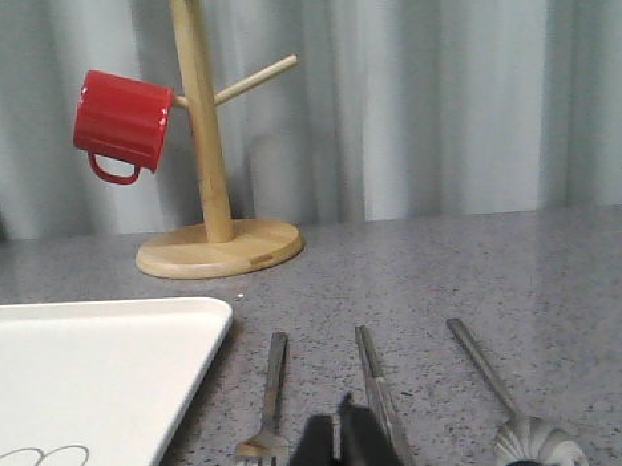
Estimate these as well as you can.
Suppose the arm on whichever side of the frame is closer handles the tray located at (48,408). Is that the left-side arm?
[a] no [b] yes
[b]
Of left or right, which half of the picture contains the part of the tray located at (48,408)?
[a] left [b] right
[a]
